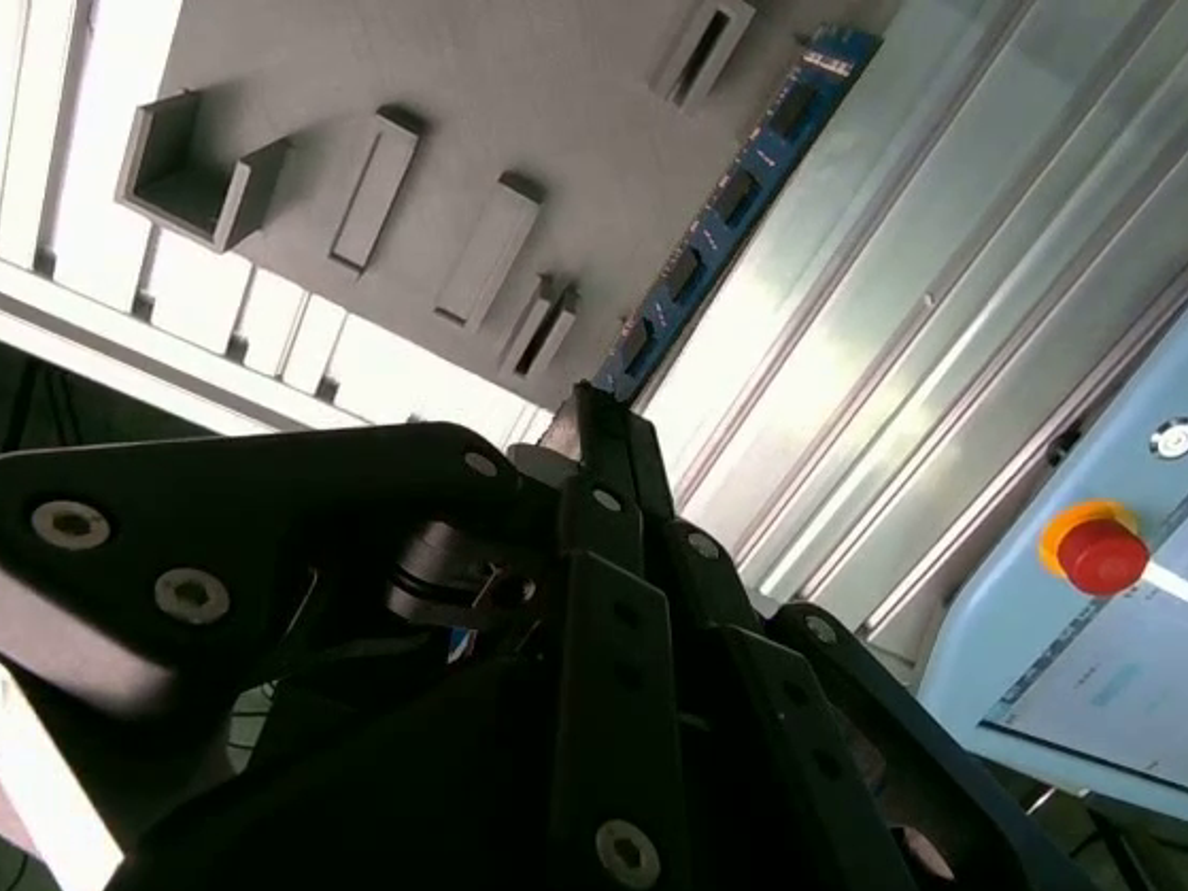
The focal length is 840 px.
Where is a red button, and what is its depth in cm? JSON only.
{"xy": [1101, 553], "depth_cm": 31.8}
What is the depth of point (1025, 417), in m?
0.35
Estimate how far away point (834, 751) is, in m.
0.09
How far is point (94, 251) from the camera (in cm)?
32.8
